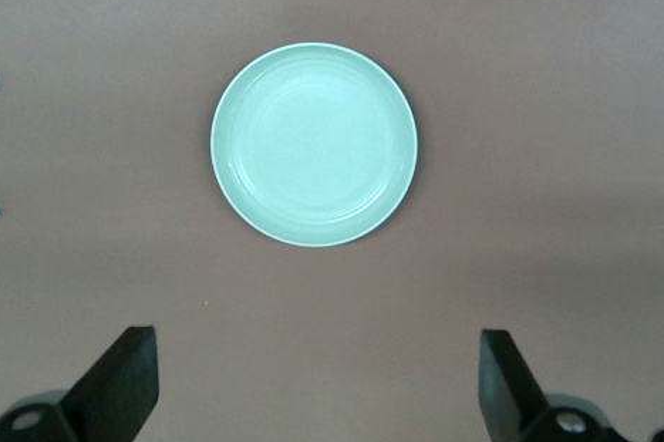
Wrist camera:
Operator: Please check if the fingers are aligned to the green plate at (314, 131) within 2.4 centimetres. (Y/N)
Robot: N
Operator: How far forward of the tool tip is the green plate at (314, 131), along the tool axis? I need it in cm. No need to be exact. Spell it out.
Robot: thirty-nine centimetres
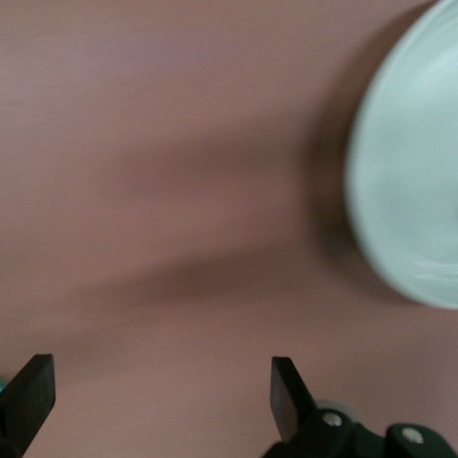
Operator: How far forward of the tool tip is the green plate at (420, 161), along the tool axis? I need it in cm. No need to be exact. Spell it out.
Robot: seven centimetres
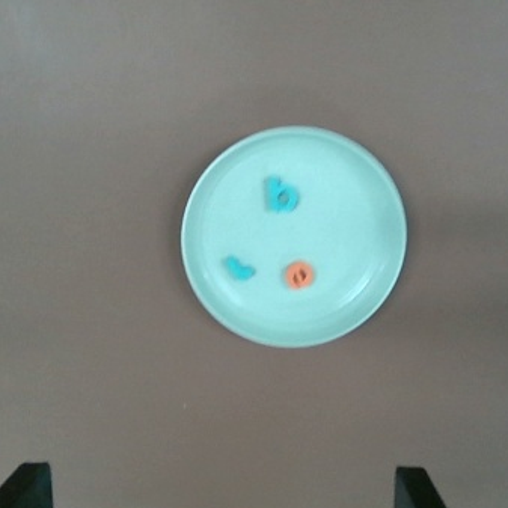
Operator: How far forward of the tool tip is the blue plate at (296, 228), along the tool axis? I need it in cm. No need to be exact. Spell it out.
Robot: thirty-eight centimetres
